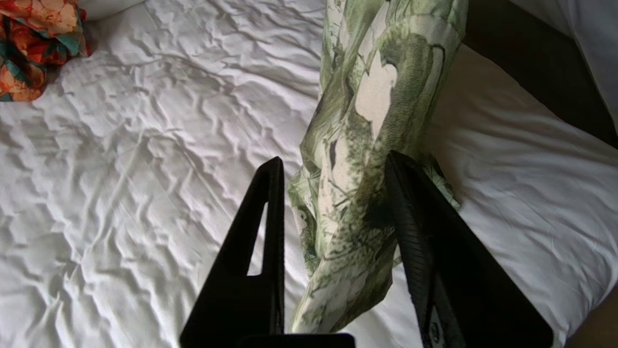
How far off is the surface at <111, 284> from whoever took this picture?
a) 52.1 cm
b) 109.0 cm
a) 52.1 cm
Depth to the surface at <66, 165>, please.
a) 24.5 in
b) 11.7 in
a) 24.5 in
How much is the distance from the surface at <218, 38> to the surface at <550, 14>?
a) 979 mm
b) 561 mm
a) 979 mm
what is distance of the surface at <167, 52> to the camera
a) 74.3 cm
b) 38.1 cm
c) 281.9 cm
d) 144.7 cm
a) 74.3 cm
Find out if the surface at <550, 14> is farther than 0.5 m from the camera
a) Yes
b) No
a) Yes
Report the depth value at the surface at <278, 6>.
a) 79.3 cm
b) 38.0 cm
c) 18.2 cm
a) 79.3 cm
